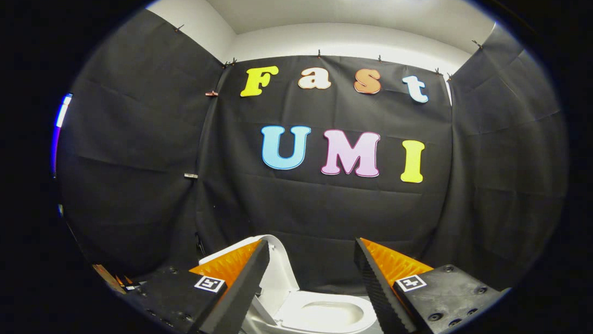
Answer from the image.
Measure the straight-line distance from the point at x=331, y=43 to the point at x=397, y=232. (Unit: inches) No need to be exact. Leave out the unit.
77

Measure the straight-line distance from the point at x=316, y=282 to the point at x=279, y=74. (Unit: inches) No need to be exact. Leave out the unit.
71

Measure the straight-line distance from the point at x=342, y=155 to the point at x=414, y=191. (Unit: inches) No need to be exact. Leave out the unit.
20

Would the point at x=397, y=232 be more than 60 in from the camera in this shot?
nope

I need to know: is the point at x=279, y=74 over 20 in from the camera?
yep

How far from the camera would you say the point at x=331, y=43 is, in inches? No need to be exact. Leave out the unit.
53

